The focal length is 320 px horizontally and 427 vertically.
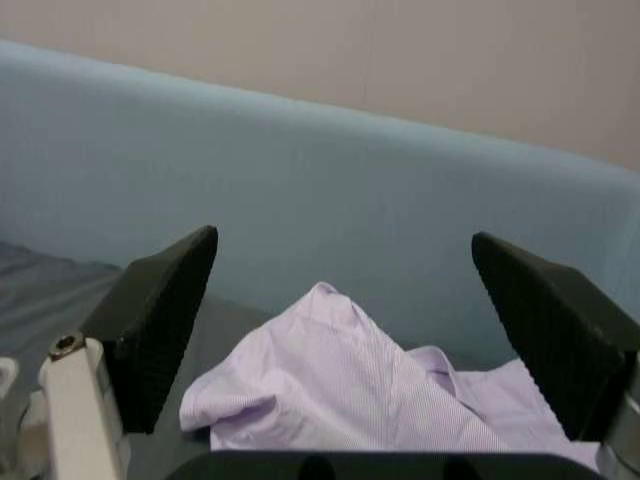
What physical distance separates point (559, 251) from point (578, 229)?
0.097 ft

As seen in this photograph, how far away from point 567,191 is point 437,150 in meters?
0.167

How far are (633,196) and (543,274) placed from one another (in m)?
0.454

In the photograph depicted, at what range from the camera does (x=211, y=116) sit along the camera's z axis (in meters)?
0.470

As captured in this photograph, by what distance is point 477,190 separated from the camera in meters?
0.440

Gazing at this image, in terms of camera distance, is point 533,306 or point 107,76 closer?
point 533,306

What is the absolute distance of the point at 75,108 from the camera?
1.579ft

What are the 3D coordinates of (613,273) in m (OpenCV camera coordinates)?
(0.384, 0.031, 0.416)

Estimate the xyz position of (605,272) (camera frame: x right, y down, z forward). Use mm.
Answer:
(380, 31, 423)

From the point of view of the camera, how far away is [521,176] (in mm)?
420

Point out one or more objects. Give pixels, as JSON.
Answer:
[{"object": "shirt", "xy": [330, 390]}]

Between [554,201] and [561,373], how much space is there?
1.368 feet

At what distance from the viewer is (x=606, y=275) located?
422 millimetres

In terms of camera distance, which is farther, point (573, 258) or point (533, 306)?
point (573, 258)

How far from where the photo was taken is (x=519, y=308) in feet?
0.329

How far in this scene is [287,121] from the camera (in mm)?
460

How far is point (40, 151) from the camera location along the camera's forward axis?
517 mm
